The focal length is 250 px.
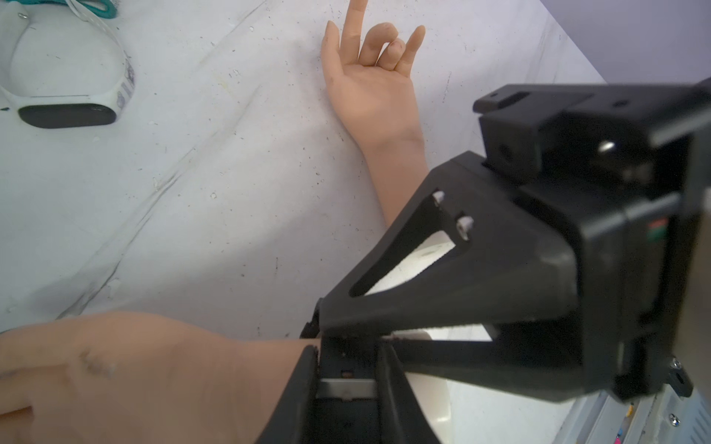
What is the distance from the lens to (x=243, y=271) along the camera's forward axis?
0.571 ft

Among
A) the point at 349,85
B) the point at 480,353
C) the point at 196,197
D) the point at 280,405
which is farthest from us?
the point at 349,85

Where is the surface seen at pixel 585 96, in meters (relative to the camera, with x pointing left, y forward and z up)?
(-0.060, 0.063, 0.029)

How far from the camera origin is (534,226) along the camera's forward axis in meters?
0.061

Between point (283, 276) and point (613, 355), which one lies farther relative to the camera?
point (283, 276)

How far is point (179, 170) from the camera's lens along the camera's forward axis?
0.597ft

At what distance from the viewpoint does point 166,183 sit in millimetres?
177

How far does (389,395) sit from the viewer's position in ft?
0.230

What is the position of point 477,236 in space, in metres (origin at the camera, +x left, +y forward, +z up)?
(-0.036, 0.070, -0.005)

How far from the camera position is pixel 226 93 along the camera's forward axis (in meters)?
0.212

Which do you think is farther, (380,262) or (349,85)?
(349,85)

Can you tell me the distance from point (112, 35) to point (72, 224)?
14.7 cm

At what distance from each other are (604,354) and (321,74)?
0.267 meters

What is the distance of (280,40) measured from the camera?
247mm

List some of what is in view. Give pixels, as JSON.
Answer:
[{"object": "skin-coloured mannequin forearm", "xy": [154, 376]}]

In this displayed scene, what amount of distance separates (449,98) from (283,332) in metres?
0.291

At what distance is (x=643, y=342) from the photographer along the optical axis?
0.249 ft

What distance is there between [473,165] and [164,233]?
7.40 inches
